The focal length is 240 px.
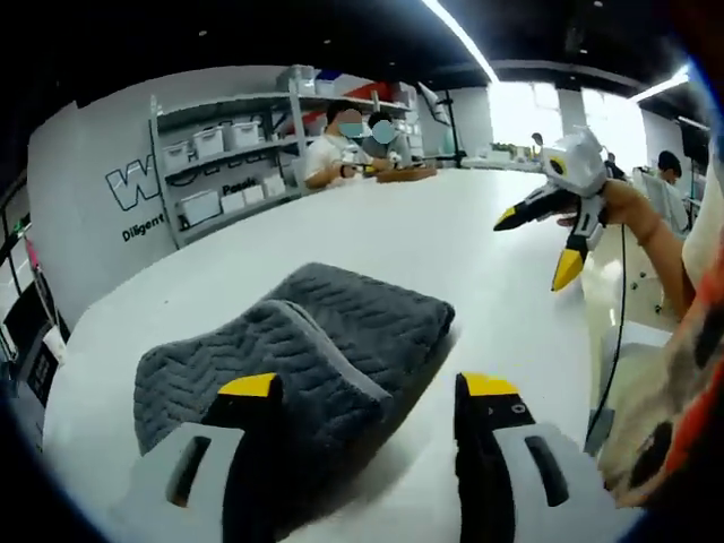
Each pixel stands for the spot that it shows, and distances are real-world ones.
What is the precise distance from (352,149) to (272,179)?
4.405ft

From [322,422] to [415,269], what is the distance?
0.834 feet

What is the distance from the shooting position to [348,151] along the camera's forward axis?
147.1 cm

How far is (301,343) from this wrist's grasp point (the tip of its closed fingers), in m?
0.05

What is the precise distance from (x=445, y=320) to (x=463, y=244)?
22.7 centimetres

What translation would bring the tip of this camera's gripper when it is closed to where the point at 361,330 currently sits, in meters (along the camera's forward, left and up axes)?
(0.064, 0.002, 0.003)

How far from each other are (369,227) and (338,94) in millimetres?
4067

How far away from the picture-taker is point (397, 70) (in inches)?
137.13

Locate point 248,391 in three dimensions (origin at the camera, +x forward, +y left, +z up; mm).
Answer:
(83, 50, -51)

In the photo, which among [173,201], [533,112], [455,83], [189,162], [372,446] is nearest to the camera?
[372,446]

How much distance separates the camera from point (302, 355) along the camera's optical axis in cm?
14.7

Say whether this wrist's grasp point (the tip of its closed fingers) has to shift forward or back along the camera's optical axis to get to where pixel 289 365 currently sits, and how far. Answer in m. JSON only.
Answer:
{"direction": "forward", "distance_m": 0.020}

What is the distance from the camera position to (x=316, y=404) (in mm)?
111

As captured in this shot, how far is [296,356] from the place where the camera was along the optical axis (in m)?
0.15

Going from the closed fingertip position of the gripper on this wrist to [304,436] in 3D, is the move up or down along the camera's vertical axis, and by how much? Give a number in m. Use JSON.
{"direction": "down", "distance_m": 0.032}

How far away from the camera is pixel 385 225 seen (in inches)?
20.80

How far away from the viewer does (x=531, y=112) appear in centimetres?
360.5

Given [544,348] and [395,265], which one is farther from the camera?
[395,265]

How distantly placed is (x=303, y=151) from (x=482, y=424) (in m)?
2.70

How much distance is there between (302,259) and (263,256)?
0.12m

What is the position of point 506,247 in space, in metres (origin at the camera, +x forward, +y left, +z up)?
(0.346, -0.229, 0.040)

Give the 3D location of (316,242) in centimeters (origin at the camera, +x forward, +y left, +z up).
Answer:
(49.5, 10.7, 6.1)

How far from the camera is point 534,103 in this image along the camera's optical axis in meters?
3.43

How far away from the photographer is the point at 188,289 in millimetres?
396

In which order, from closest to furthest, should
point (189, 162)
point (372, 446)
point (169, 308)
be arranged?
point (372, 446) < point (169, 308) < point (189, 162)

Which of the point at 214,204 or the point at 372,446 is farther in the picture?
the point at 214,204

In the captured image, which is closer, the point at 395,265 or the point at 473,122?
the point at 395,265
